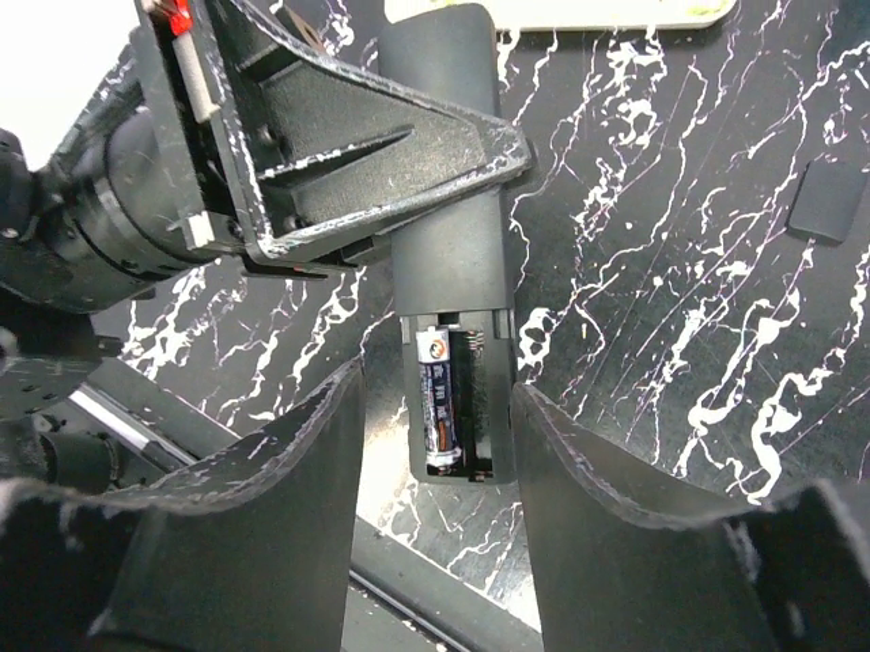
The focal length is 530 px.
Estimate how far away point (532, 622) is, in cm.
35.5
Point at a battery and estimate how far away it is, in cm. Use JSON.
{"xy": [432, 342], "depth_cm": 16.2}
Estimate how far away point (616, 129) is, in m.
0.43
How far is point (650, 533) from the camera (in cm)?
5.0
